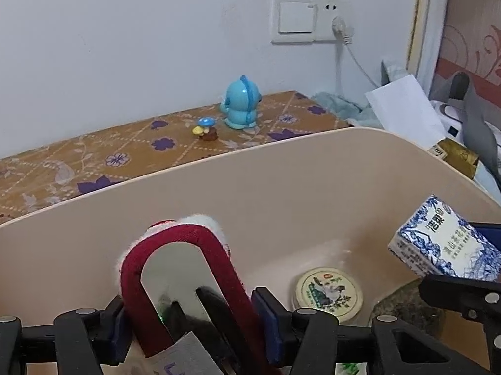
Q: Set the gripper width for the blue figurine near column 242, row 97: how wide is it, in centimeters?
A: approx. 4.3 cm
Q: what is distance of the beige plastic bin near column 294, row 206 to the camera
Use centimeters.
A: approx. 26.1 cm
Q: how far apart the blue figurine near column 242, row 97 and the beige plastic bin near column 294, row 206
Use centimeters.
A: approx. 24.0 cm
